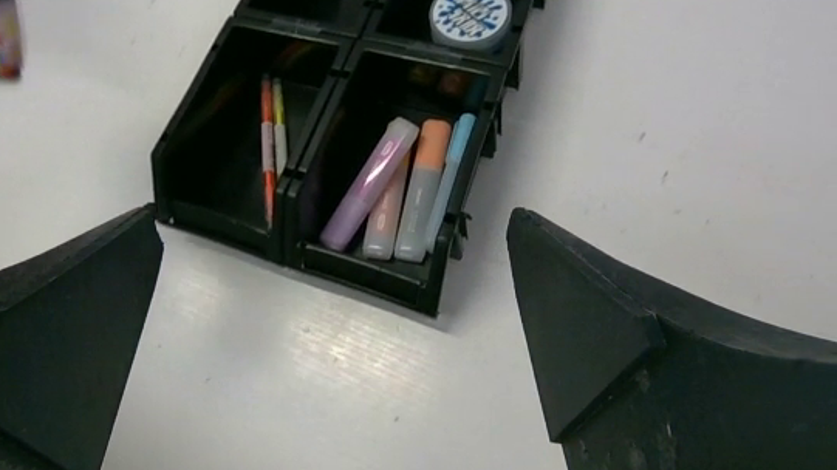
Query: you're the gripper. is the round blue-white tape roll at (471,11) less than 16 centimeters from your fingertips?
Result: no
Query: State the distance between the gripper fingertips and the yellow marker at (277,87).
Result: 42.3 centimeters
